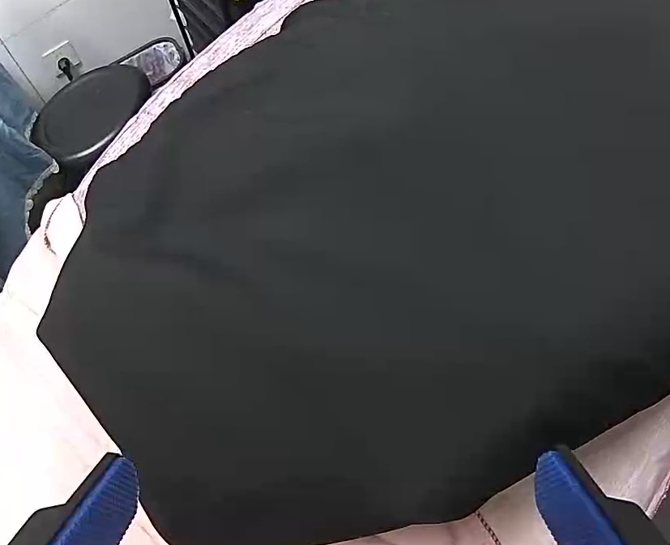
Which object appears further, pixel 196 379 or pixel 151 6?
pixel 151 6

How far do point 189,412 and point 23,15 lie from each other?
4.799 feet

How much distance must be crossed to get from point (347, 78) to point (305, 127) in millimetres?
46

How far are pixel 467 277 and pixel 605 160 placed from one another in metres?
0.101

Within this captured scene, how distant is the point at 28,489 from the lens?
1.444ft

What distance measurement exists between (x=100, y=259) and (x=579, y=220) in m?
0.252

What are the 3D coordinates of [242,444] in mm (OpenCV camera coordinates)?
(-40, 73, 204)

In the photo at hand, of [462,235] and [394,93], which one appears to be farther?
[394,93]

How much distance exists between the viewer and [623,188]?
0.709ft

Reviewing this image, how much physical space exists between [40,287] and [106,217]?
1.100ft

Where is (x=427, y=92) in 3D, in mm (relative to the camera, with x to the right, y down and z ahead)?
(52, -102, 269)

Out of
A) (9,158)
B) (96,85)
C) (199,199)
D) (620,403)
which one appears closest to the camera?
(620,403)

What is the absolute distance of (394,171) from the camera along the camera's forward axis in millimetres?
247

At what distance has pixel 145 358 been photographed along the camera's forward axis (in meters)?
0.222

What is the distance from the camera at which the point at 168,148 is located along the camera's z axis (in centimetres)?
31.6

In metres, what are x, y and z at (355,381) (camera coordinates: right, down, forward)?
(0.008, 0.045, 0.202)

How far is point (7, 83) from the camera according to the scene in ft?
3.259

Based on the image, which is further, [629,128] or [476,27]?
[476,27]

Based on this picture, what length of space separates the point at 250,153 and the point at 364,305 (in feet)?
0.412

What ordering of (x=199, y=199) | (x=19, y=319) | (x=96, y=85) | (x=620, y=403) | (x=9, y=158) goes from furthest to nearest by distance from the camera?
1. (x=96, y=85)
2. (x=9, y=158)
3. (x=19, y=319)
4. (x=199, y=199)
5. (x=620, y=403)

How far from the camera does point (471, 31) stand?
0.935 feet

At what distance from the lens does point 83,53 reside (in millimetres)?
1310

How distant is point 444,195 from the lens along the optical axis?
23.3 centimetres
